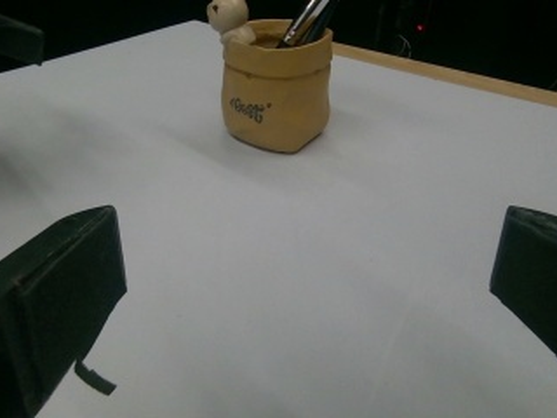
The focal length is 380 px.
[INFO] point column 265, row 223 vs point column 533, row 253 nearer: point column 533, row 253
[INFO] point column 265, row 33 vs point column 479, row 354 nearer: point column 479, row 354
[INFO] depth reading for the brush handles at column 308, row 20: 26 cm
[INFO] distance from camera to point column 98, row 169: 28 cm
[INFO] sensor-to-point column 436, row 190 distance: 25 cm
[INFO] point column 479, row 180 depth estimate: 25 cm
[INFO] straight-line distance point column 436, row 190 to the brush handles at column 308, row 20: 15 cm
